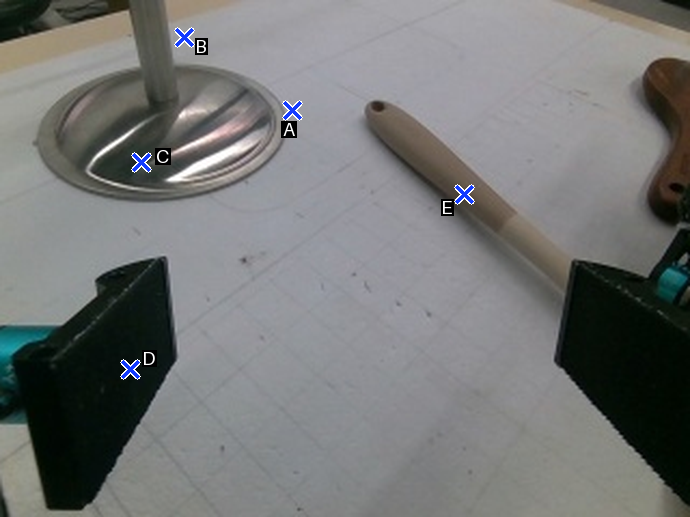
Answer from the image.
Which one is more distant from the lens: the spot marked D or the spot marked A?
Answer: the spot marked A
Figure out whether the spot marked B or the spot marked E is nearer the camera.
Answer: the spot marked E
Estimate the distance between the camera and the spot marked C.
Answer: 25.1 centimetres
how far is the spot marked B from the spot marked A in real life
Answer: 13.6 centimetres
